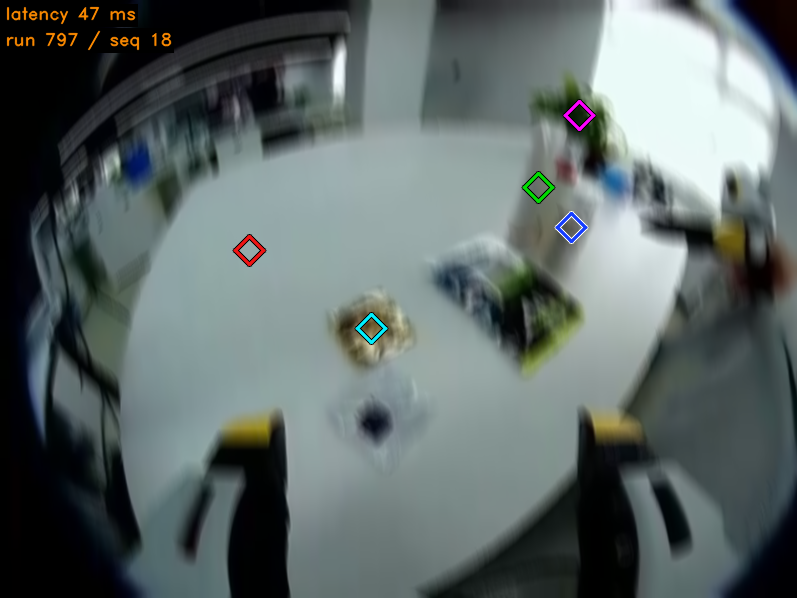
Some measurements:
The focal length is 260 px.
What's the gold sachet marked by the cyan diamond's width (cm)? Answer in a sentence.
A gripper closing on the gold sachet marked by the cyan diamond needs an opening of about 5.9 cm.
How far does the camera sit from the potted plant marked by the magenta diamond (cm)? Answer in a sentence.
The estimated depth of the potted plant marked by the magenta diamond from the camera is 66.5 cm.
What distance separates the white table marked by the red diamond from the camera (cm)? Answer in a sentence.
From where the picture was taken, the white table marked by the red diamond is about 31.0 cm away.
